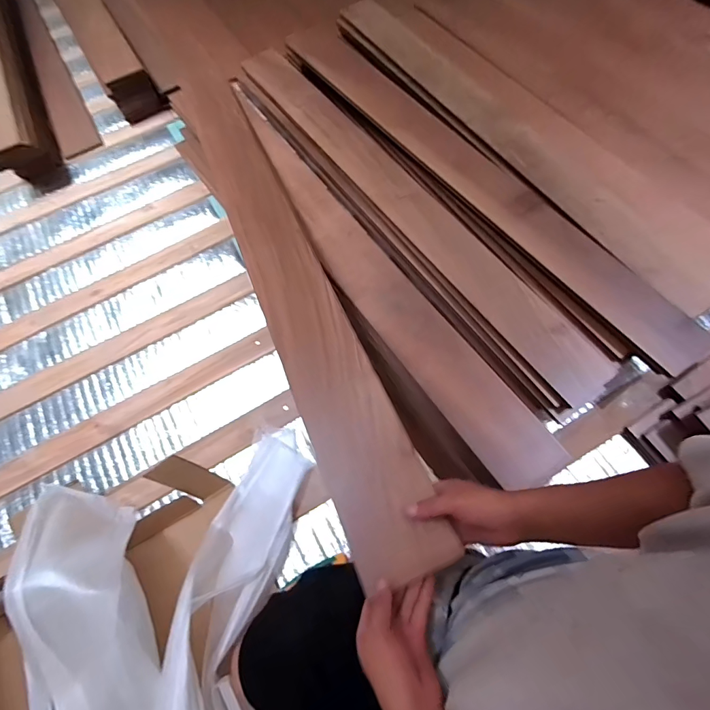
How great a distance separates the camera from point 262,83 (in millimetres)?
1249

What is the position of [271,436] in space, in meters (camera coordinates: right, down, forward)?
(-0.198, 0.195, 0.918)

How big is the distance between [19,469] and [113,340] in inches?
14.60

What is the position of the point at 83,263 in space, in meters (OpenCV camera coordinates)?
(-0.799, -0.269, 1.137)

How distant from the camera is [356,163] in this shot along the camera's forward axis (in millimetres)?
1084

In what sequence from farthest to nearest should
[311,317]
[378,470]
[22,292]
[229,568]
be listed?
[22,292] > [229,568] > [311,317] > [378,470]

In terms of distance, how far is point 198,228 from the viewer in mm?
1176

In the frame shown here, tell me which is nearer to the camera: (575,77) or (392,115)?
(392,115)

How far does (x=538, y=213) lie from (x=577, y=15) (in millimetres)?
926

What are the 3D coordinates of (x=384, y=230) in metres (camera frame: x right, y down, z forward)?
(0.079, -0.332, 1.036)

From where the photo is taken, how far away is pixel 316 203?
98.9cm

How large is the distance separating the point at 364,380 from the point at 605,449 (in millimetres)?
646

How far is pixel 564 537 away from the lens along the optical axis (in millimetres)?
438

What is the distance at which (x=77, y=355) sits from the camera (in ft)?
3.41

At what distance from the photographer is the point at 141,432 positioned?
95.2cm

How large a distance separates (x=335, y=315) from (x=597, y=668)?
1.795 ft

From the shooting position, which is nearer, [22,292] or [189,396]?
[189,396]

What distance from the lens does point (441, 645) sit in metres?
0.46

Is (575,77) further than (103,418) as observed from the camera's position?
Yes

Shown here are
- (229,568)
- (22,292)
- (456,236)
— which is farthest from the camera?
(22,292)

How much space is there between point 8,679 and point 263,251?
898 mm

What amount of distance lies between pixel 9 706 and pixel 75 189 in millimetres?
1314

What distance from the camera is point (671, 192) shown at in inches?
43.50
